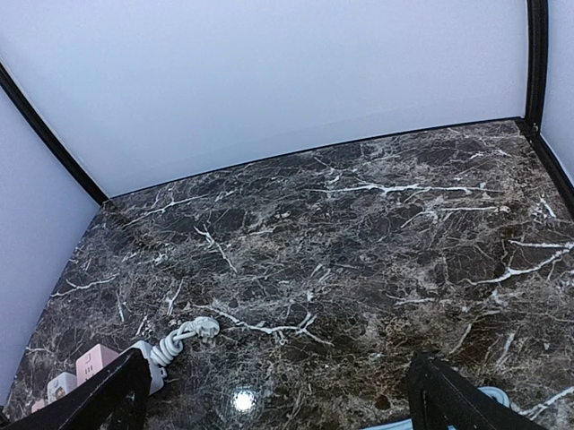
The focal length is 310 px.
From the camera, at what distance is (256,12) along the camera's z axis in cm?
44.8

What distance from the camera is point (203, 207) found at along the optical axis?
0.624 metres

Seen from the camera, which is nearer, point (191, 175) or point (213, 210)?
point (213, 210)

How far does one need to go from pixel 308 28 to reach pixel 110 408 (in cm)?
55.1

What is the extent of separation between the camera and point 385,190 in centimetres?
46.8

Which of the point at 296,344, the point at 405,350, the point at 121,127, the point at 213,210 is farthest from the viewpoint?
the point at 121,127

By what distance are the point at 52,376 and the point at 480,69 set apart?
3.371 feet

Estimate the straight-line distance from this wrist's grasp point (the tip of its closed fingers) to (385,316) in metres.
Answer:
0.280

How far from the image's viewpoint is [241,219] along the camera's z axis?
550 millimetres

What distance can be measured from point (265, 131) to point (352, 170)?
215 millimetres

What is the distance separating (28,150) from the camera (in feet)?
2.203

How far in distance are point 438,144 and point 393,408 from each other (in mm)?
435

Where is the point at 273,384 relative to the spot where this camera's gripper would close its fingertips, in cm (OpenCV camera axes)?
(-0.6, 14.9, 23.4)

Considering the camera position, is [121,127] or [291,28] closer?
[291,28]

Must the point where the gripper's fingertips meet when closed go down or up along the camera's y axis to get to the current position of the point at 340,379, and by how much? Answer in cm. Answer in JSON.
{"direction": "down", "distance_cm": 13.0}

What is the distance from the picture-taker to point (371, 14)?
417 mm

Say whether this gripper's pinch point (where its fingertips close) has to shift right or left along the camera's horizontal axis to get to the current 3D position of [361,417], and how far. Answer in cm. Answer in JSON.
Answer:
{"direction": "right", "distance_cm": 8.7}

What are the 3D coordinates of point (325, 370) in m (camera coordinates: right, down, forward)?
(0.053, 0.176, 0.318)

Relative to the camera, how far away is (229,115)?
619mm

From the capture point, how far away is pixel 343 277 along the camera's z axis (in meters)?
0.395

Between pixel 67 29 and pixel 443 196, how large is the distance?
81.6cm

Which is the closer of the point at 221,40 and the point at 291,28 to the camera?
the point at 291,28

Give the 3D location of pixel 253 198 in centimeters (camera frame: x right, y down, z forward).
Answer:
(-4.8, -3.3, 58.1)

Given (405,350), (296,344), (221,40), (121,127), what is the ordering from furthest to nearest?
(121,127), (221,40), (296,344), (405,350)

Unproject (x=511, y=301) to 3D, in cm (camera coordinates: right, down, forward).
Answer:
(27.0, 9.9, 27.6)

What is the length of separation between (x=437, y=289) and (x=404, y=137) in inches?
12.58

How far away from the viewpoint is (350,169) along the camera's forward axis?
1.747ft
